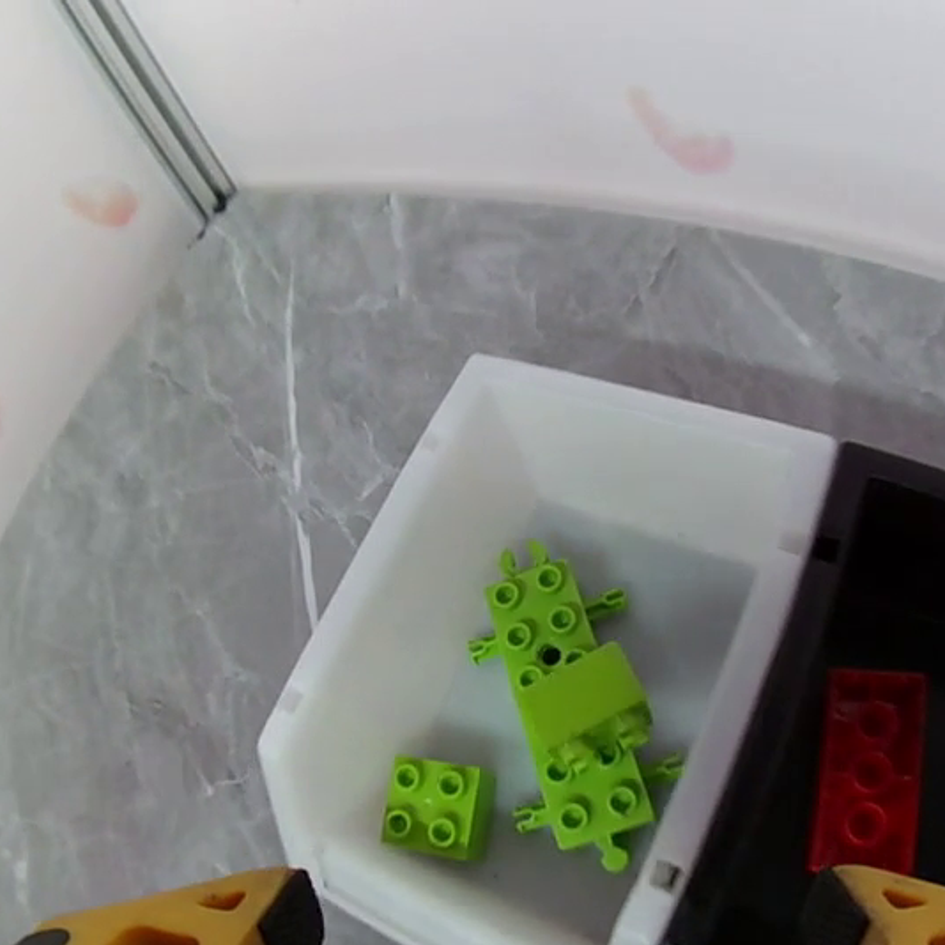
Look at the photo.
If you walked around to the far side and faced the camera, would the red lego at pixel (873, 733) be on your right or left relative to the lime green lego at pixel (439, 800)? left
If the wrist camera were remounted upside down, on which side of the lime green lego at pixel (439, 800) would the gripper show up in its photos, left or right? left
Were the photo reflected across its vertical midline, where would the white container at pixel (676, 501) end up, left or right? left
